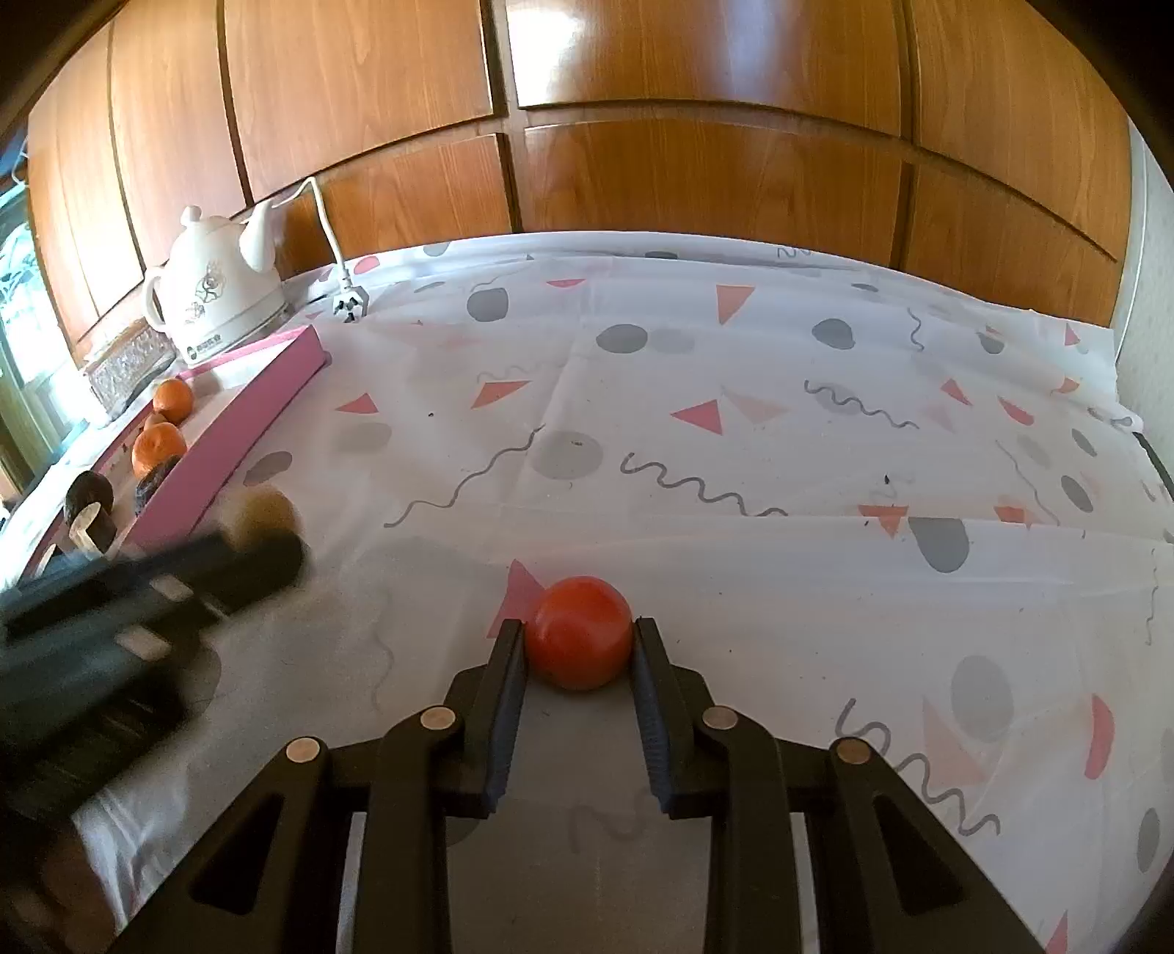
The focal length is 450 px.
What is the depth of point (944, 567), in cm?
12.6
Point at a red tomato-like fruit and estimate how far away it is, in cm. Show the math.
Position in the image: (580, 624)
Opposite edges: (578, 577), (578, 690)
Size in pixels = 690 - 577 = 113 px
Physical size ≈ 2.9 cm
Distance from the camera = focal length × physical size / size in pixels = 450 × 2.9 / 113 = 11.5 cm
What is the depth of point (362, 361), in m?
0.262
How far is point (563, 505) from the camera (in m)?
0.163
